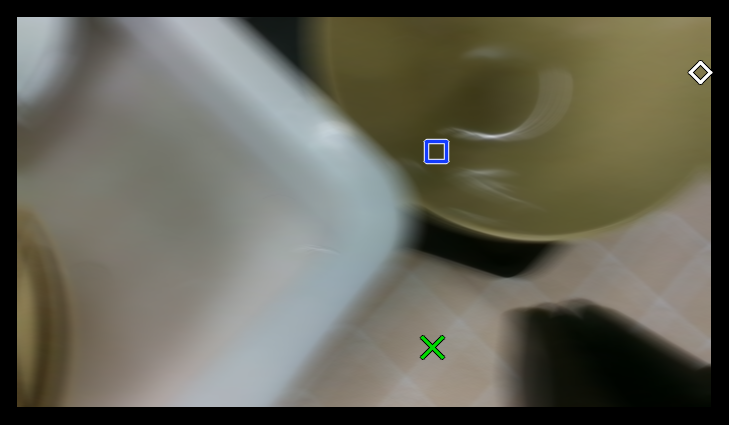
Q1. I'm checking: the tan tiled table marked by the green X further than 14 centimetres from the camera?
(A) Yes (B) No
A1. (A) Yes

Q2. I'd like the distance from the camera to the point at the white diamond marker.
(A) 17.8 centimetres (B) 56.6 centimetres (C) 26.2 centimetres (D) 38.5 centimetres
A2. (C) 26.2 centimetres

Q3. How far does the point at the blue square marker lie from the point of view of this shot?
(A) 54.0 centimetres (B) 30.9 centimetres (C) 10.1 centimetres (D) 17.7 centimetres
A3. (B) 30.9 centimetres

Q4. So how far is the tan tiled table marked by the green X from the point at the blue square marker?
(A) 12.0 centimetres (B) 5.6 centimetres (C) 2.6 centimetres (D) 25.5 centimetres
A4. (A) 12.0 centimetres

